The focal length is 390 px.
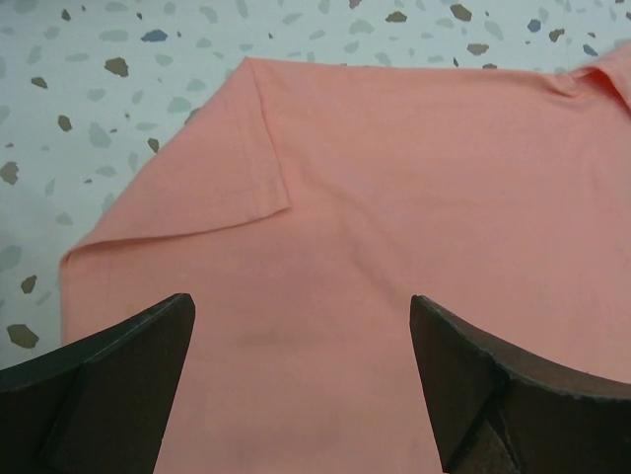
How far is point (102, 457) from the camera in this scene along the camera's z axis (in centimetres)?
8.5

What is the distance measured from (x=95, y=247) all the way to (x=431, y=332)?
9.36 inches

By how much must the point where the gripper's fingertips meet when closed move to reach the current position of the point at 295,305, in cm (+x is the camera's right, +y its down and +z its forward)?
(-1.0, 2.1, 12.2)

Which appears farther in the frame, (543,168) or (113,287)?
(543,168)

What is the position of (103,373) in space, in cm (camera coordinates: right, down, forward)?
(-4.9, 3.0, 8.5)

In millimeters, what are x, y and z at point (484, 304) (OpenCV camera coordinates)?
(122, 48, 288)

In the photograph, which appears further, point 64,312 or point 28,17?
point 28,17

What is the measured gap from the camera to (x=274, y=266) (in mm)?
274

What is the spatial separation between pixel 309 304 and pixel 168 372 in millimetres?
156

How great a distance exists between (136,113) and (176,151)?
0.152 ft

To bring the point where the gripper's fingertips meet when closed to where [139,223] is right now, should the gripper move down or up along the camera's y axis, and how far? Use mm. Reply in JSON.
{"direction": "up", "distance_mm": 36}

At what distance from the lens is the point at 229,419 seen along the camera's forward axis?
0.822 feet

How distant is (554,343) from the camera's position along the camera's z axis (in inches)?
11.34

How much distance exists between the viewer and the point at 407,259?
28.7cm

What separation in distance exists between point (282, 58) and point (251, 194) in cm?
11.9

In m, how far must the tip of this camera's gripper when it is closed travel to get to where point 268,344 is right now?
0.127

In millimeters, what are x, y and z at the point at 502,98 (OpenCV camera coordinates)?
(155, -122, 327)

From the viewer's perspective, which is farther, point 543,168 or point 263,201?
point 543,168

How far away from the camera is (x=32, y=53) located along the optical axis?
286mm

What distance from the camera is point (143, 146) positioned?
28.2 centimetres

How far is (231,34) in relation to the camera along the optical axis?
1.015 feet

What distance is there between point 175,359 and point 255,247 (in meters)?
0.152

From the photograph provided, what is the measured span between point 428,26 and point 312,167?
172 millimetres

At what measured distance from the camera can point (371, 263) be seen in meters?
0.283

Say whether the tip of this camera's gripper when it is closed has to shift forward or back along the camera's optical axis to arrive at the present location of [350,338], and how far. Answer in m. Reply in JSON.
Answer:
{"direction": "forward", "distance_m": 0.122}
